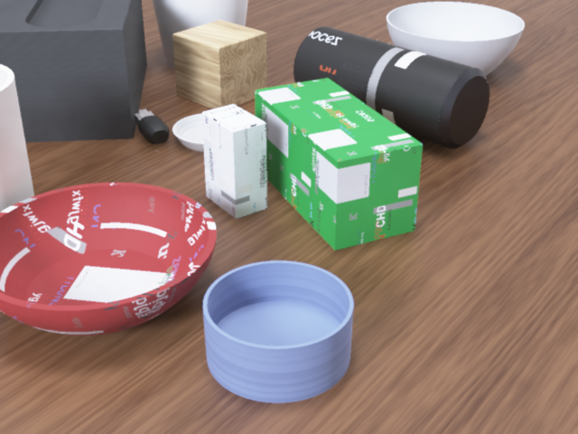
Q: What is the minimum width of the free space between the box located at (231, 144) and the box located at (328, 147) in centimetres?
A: roughly 1.4 centimeters
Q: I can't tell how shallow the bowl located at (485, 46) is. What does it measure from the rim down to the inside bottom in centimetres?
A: roughly 3.5 centimeters
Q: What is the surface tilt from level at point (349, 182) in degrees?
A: roughly 90 deg
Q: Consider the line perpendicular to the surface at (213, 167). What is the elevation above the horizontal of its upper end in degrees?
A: roughly 0 deg
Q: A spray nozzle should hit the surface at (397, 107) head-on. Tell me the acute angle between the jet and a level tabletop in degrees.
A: roughly 1 deg
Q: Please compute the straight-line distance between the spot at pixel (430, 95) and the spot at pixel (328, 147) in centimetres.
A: roughly 12.6 centimeters
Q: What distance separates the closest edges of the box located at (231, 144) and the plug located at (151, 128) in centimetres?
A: roughly 7.7 centimeters
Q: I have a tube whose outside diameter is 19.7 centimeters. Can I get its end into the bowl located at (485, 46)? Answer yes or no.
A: no
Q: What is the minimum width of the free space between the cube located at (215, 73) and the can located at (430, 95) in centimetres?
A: roughly 2.7 centimeters
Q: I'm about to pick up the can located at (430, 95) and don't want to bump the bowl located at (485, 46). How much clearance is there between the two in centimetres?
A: roughly 4.2 centimeters
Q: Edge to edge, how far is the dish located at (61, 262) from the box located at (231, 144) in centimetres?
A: roughly 3.5 centimeters
